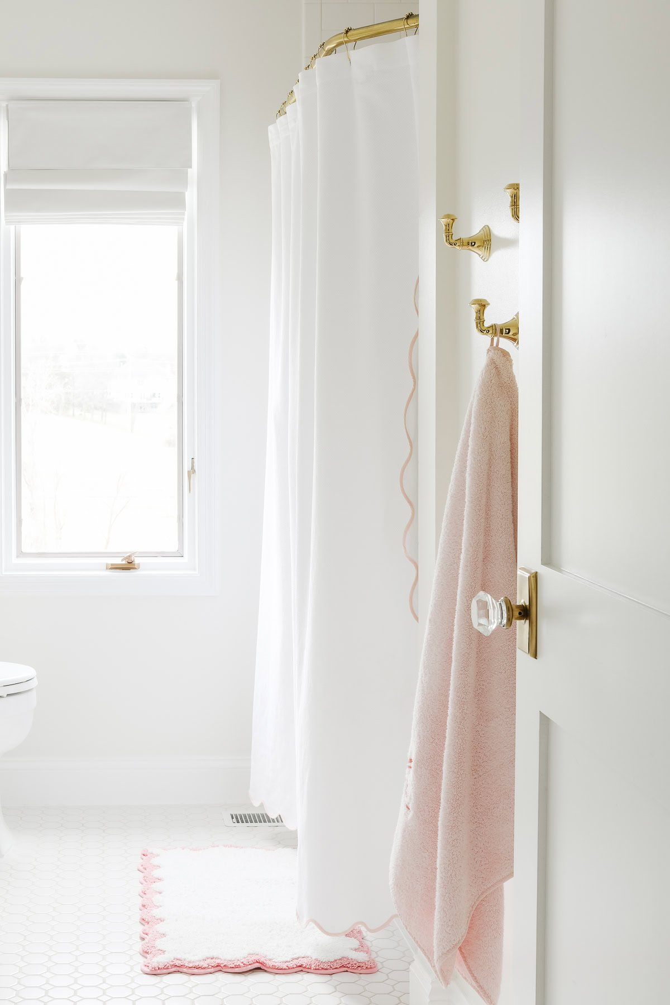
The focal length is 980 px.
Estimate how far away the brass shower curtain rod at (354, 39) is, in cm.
202.7
